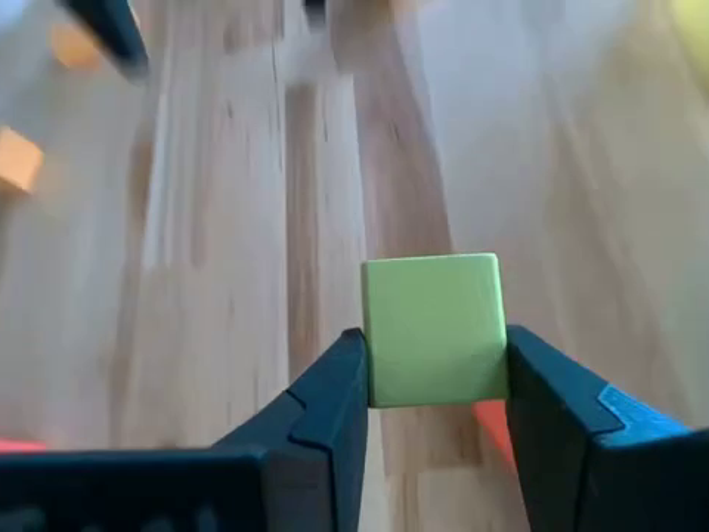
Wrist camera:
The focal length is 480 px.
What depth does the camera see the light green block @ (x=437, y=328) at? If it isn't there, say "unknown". 0.097 metres
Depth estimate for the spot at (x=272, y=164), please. 0.292 metres
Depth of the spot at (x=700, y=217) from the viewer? 0.227 metres
